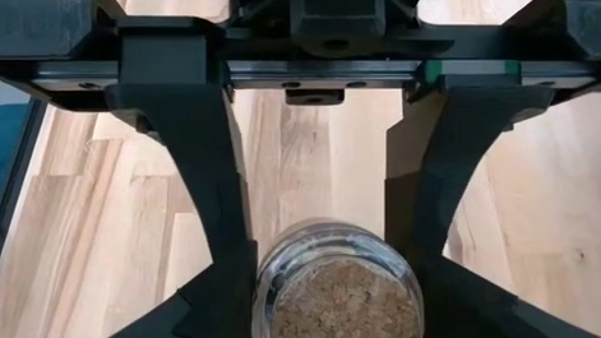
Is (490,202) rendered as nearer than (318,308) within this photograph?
No

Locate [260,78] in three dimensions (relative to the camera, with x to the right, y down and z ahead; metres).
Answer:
(-0.012, -0.027, 0.125)

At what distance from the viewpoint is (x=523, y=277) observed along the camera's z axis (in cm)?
31.3

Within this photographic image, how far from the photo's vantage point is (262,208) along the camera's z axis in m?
0.346

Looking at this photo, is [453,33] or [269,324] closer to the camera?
[269,324]

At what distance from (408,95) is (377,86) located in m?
0.011

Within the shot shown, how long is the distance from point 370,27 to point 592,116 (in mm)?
376

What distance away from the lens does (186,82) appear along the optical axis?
10.2 cm

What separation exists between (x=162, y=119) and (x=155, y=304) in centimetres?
24.9

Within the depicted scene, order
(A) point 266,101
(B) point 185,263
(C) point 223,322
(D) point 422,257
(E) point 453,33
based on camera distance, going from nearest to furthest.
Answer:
1. (C) point 223,322
2. (D) point 422,257
3. (E) point 453,33
4. (B) point 185,263
5. (A) point 266,101

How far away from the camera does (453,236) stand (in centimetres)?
33.0

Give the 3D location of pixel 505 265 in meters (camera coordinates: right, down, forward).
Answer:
(0.160, 0.076, 0.318)

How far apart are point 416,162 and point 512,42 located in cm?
4.6

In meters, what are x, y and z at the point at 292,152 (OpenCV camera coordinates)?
(-0.007, -0.014, 0.371)

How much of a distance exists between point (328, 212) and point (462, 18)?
265mm

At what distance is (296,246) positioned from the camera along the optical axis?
93 mm

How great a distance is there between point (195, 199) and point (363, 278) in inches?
2.06

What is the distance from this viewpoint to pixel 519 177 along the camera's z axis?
35.4 cm

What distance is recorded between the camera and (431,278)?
0.086 meters

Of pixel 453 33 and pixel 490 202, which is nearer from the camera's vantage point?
pixel 453 33

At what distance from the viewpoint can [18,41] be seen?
0.094 meters

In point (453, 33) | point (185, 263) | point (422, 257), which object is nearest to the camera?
point (422, 257)

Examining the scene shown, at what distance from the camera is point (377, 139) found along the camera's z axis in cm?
37.6
